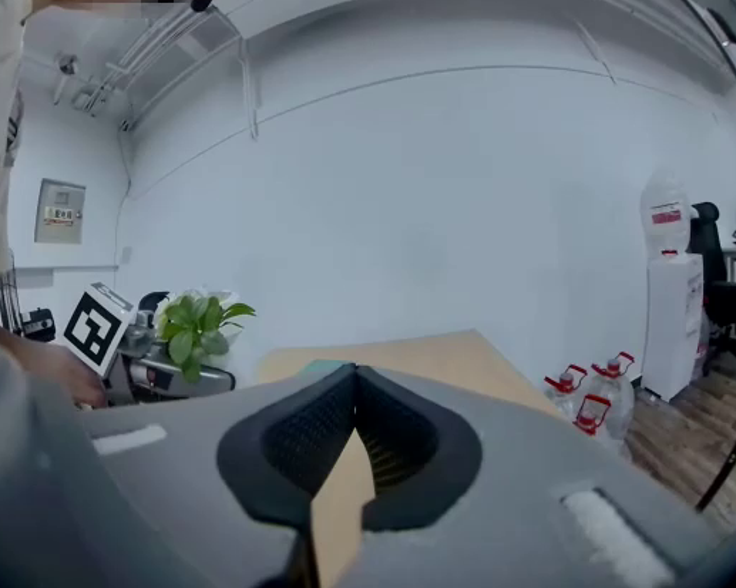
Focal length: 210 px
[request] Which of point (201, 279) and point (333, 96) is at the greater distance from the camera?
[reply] It would be point (201, 279).
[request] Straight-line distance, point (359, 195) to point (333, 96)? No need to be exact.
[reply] That's roughly 647 millimeters.
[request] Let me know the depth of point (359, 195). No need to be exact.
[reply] Estimated at 957 millimeters.
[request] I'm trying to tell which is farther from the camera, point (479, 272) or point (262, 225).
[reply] Point (262, 225) is the more distant one.
